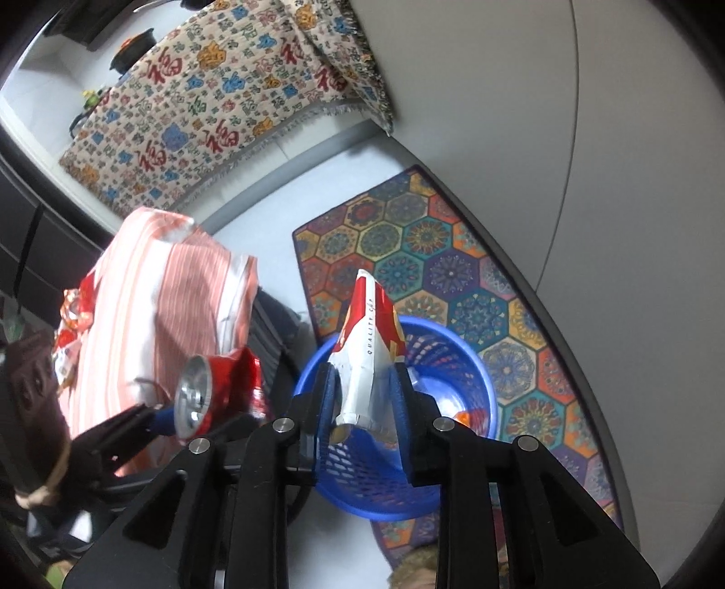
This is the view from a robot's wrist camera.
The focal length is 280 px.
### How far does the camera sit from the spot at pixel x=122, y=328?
About 201 mm from the camera.

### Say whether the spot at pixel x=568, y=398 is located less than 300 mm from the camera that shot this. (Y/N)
N

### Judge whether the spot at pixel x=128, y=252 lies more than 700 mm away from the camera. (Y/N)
N

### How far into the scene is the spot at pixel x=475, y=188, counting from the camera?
Around 457 mm.

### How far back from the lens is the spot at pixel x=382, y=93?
That's 530 mm.

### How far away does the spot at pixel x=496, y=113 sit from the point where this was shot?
Somewhere near 255 mm.

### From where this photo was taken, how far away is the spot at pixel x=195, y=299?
That's 277 mm.

